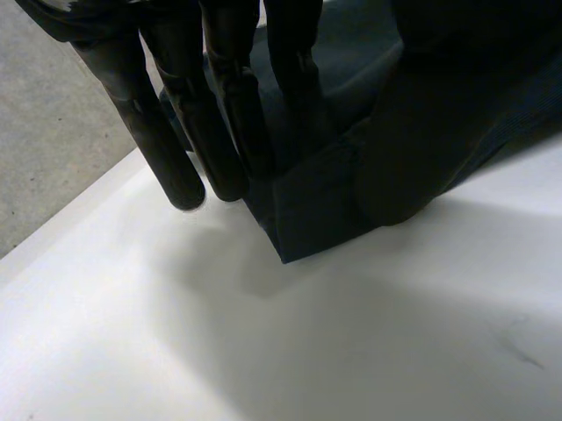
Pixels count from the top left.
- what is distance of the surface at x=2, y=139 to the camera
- 416 mm
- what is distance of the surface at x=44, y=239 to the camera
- 359 mm
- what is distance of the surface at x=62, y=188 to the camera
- 461 mm
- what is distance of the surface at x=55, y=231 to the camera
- 358 mm
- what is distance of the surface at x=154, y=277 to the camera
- 162 mm
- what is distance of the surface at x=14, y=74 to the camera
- 419 mm
